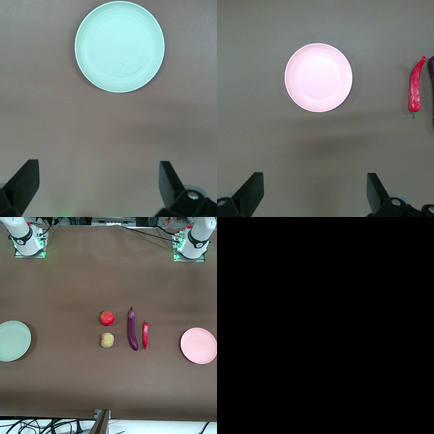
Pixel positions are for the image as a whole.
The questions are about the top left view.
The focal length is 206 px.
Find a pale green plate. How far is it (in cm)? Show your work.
Position in the image: (119, 46)
Edge pixels: (87, 14), (151, 78)
Size in pixels = √((151 − 87)² + (78 − 14)²) = 91 px
Real size ≈ 22.9 cm
Depth = focal length × real size / size in pixels = 206 × 22.9 / 91 = 51.8 cm
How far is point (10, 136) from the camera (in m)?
0.583
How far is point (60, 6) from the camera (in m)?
0.512
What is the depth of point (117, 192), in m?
0.638
